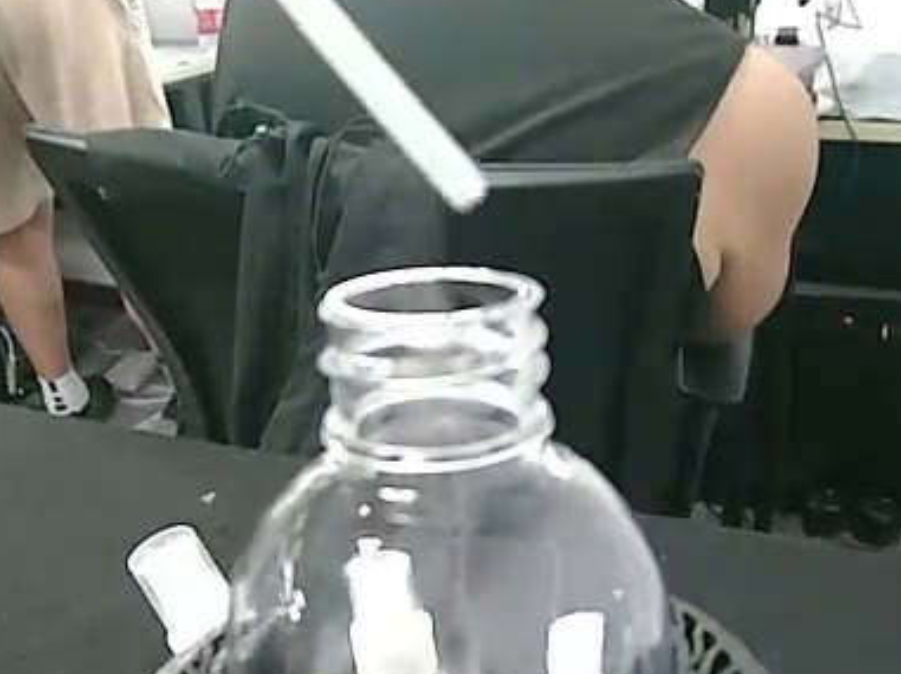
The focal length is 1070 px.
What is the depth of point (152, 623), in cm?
48.9
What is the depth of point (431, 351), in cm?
10.2
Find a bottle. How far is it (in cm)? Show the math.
Pixel: (405, 582)
Edges: (230, 637), (668, 637)
Apparent size = 668 − 230 = 438 px
True size ≈ 4.4 cm
Distance from the camera = focal length × true size / apparent size = 1070 × 4.4 / 438 = 10.7 cm
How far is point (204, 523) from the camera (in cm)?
56.0
